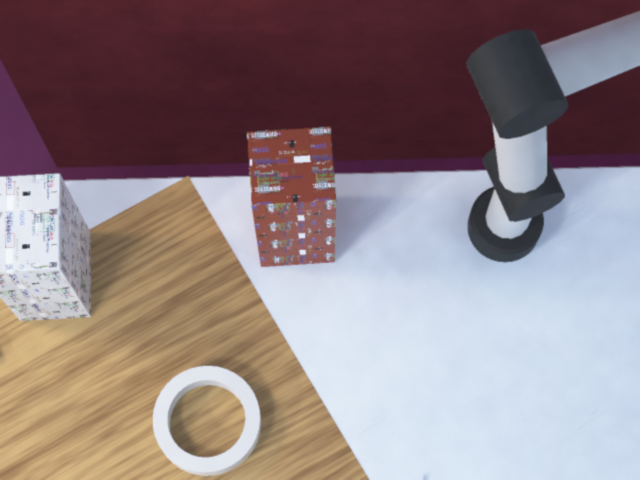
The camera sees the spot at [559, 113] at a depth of 1.0 metres.
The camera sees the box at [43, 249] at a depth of 1.2 metres.
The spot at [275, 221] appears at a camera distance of 1.2 metres.
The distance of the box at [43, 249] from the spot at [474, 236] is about 0.4 metres.
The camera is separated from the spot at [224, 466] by 1.3 metres.
